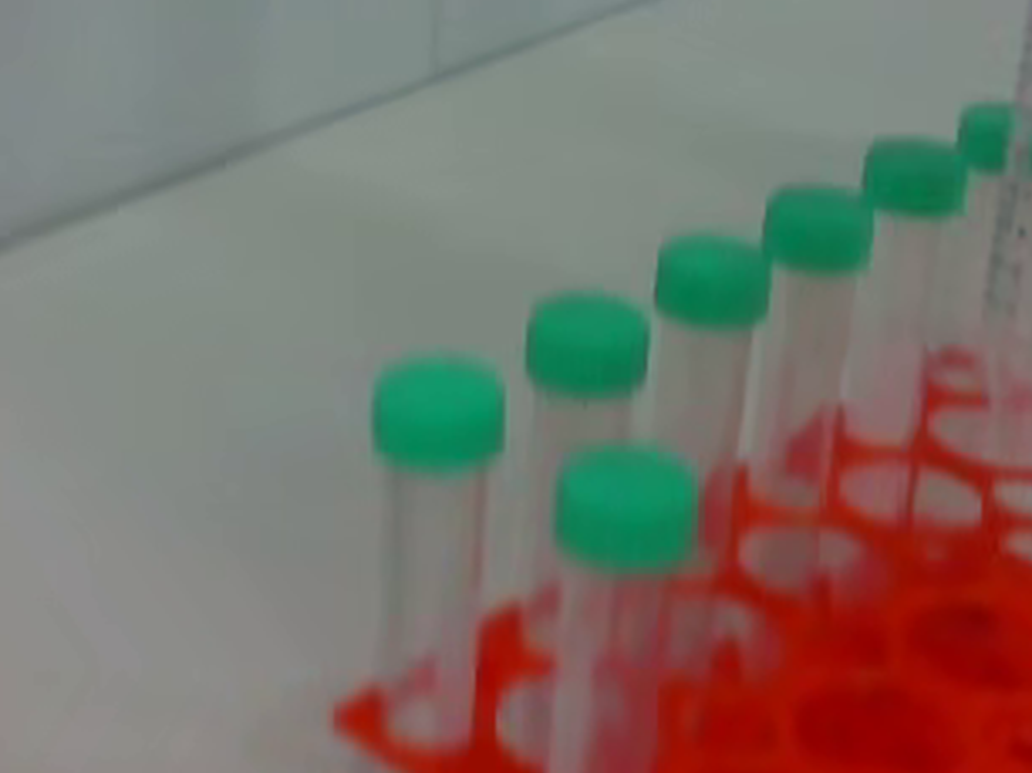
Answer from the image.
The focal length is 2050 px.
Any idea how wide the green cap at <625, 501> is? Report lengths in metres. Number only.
0.020
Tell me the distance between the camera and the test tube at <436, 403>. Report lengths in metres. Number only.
0.320
